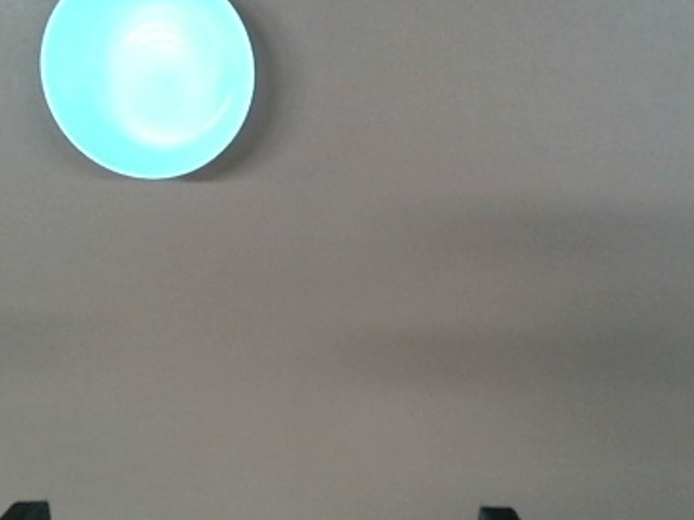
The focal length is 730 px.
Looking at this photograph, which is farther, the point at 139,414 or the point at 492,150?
the point at 139,414

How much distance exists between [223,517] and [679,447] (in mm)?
325

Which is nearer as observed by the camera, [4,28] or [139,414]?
[4,28]

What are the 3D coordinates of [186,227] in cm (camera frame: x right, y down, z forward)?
(-10.4, -2.1, 46.3)

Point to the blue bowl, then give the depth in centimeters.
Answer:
(152, 70), 43.4 centimeters

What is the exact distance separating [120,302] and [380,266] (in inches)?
6.80

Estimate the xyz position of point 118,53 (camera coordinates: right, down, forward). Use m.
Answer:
(-0.137, -0.124, 0.428)

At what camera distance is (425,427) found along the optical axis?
1.645 ft

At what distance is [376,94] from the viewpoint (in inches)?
17.73

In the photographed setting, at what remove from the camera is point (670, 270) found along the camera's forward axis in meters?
0.483

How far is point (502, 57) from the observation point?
0.448 meters

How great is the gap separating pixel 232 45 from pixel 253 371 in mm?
211

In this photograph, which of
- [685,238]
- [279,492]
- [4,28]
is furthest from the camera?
[279,492]

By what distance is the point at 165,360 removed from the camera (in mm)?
483

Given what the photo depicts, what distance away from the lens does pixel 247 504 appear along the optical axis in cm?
51.0

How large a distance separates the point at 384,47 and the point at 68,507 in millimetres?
384

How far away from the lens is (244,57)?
416 mm

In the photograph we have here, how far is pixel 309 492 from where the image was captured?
0.510 meters
